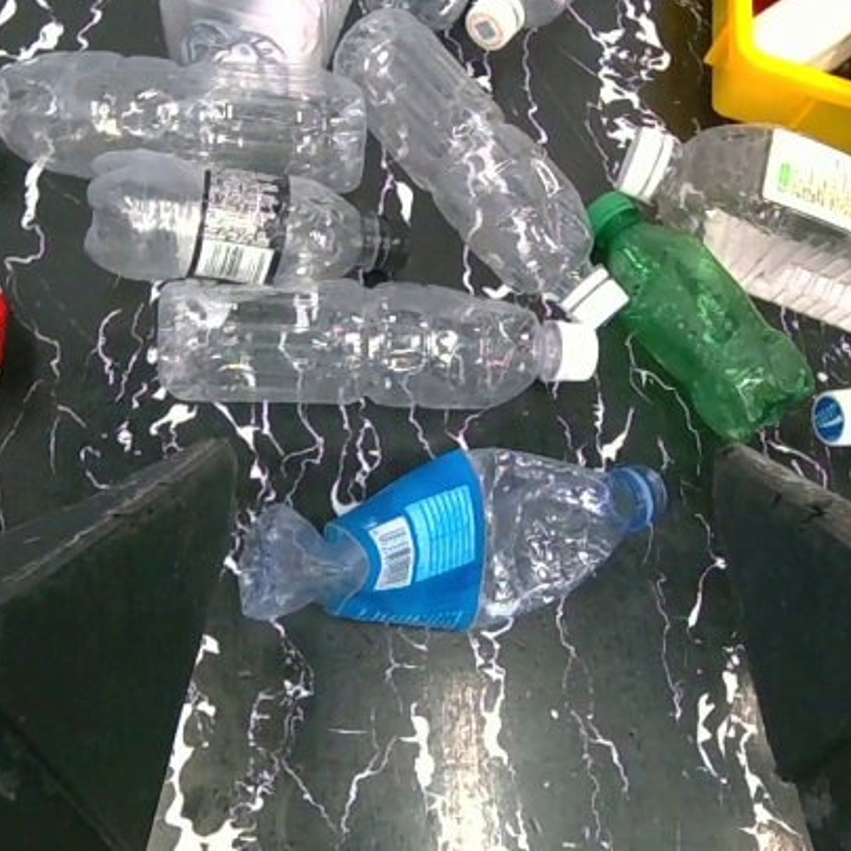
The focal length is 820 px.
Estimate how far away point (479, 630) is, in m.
0.39
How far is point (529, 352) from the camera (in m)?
0.41
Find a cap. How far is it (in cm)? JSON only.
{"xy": [493, 20], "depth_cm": 49.9}
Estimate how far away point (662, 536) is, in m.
0.43
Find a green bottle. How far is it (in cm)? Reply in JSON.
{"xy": [742, 371], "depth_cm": 41.5}
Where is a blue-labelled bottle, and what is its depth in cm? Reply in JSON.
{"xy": [485, 533], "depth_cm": 36.0}
